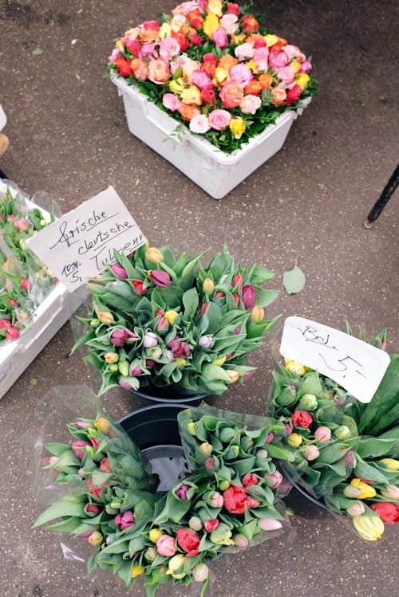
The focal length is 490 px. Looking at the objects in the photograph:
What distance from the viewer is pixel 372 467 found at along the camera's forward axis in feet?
2.55

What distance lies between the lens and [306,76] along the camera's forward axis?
54.6 inches

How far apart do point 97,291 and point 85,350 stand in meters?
0.49

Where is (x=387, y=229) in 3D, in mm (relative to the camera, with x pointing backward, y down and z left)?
(-1611, -227, -616)

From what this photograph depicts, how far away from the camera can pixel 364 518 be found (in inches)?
30.5

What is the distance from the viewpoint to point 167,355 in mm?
853

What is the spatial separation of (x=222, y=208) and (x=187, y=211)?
0.11m

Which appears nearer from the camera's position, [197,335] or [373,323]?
[197,335]

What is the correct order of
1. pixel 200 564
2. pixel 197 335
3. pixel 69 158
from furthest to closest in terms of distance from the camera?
1. pixel 69 158
2. pixel 197 335
3. pixel 200 564

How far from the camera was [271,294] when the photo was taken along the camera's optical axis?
3.13 feet

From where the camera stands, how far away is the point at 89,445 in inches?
30.5

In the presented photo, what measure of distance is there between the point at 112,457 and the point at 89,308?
31cm

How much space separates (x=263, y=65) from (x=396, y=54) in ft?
2.89

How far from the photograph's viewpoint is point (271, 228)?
158cm

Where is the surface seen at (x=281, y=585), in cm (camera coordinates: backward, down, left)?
(-117, 68, -19)

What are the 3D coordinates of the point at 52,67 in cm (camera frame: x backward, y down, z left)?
(-183, -86, 55)

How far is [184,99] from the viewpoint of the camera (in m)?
1.32

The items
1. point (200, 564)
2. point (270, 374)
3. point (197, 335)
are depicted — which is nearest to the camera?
point (200, 564)

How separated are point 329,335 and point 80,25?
5.63ft

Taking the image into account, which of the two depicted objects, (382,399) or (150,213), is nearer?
(382,399)

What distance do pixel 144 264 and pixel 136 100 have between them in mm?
732

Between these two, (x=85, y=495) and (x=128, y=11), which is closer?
(x=85, y=495)

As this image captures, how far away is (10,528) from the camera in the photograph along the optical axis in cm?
120
